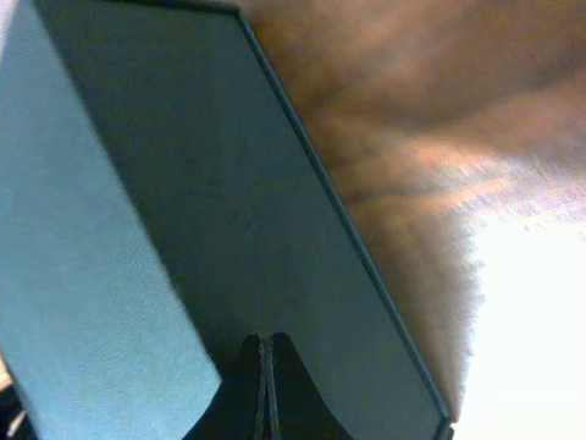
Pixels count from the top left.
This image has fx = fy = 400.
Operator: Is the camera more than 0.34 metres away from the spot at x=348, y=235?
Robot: no
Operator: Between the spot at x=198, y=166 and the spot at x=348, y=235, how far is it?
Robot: approx. 0.064 metres
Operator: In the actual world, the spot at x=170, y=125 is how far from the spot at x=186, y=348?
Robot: approx. 0.061 metres
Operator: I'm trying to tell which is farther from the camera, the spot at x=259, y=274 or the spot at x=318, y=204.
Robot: the spot at x=318, y=204
